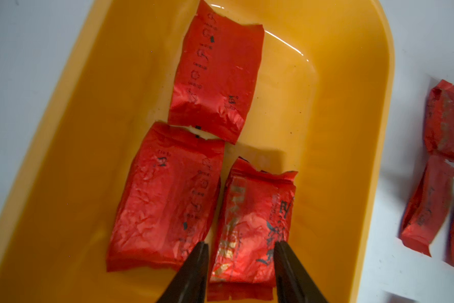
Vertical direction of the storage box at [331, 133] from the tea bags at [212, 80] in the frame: down
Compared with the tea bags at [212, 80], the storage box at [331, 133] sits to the right in the photo.
